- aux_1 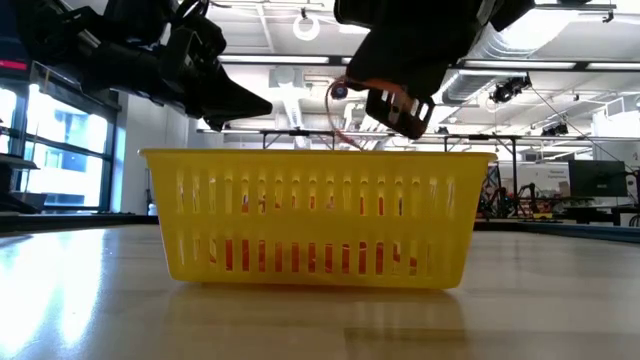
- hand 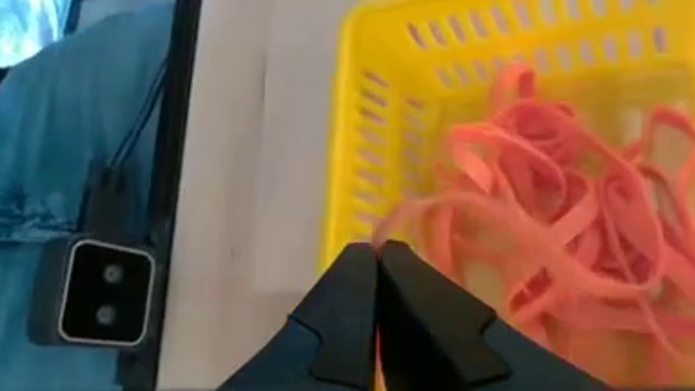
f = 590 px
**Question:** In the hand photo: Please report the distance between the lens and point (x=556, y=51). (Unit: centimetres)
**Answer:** Maybe 19 centimeters.

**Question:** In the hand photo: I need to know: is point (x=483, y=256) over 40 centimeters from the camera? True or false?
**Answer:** False.

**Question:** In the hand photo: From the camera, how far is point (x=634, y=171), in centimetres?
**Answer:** It's roughly 17 centimeters from the lens.

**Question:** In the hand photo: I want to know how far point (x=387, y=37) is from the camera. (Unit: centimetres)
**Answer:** It's about 20 centimeters away.

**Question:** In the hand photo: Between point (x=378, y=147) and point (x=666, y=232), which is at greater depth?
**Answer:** That would be point (x=378, y=147).

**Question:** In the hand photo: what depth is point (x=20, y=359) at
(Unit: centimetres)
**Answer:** Maybe 43 centimeters.

